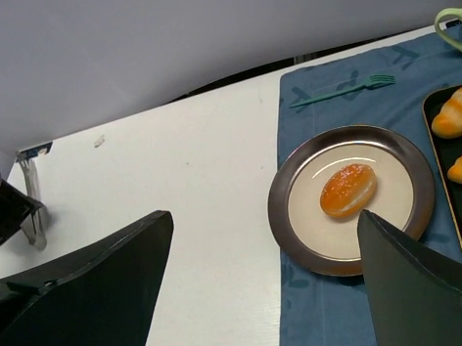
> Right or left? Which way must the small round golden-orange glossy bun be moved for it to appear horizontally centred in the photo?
left
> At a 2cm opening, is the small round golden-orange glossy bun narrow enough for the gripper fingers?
Nope.
